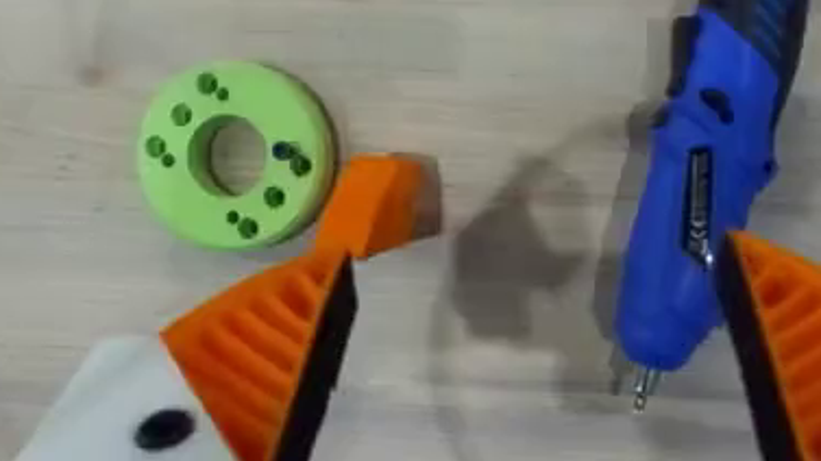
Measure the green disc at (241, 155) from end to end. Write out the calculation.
True span ~ 9.1 cm
Edges: (138, 155), (334, 155)
Span in the image = 334 - 138 = 196 px
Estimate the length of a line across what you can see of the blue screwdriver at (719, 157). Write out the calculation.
True span ~ 5.4 cm
Edges: (653, 144), (774, 169)
Span in the image = sqrt((774 - 653)**2 + (169 - 144)**2) = 124 px
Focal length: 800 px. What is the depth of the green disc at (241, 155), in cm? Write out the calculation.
Depth = focal length * true span / span in the image = 800 * 9.1 / 196 = 37.1 cm
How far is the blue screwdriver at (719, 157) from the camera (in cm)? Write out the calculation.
Depth = focal length * true span / span in the image = 800 * 5.4 / 124 = 34.8 cm
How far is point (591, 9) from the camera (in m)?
0.369
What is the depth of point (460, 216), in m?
0.378
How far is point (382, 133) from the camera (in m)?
0.379
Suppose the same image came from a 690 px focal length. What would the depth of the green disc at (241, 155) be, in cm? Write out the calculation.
Depth = focal length * true span / span in the image = 690 * 9.1 / 196 = 32.0 cm
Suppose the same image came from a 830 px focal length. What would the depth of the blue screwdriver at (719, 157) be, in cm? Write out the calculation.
Depth = focal length * true span / span in the image = 830 * 5.4 / 124 = 36.1 cm
